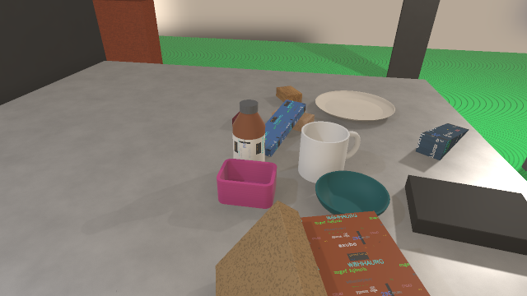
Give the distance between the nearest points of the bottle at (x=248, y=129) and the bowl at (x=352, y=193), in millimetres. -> 103 millimetres.
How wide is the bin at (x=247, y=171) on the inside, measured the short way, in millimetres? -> 55 millimetres.
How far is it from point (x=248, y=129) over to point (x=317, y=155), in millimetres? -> 120 millimetres.
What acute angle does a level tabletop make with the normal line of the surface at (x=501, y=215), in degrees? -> 90°.
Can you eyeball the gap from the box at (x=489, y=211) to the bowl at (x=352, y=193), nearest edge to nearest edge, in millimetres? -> 34 millimetres.
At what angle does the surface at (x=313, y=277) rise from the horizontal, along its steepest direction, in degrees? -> 37°.
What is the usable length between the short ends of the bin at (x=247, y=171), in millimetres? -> 77 millimetres.
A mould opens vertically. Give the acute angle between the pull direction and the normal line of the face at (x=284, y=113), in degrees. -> 12°.
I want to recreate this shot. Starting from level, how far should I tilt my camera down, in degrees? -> 30°.
